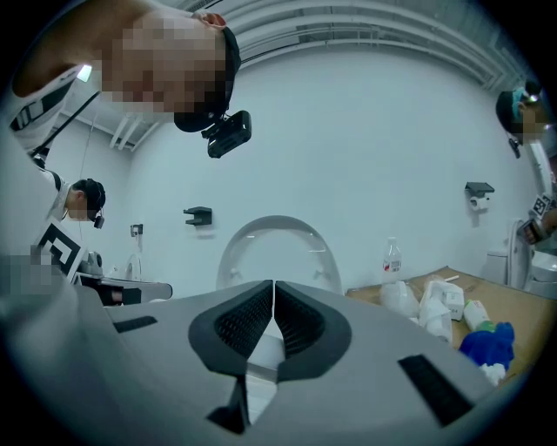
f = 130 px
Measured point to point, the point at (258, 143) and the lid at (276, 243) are 0.621 m apart.
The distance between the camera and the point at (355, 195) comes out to 0.531 m.
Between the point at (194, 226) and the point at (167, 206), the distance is 0.435 m.
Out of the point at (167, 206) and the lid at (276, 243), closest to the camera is the lid at (276, 243).
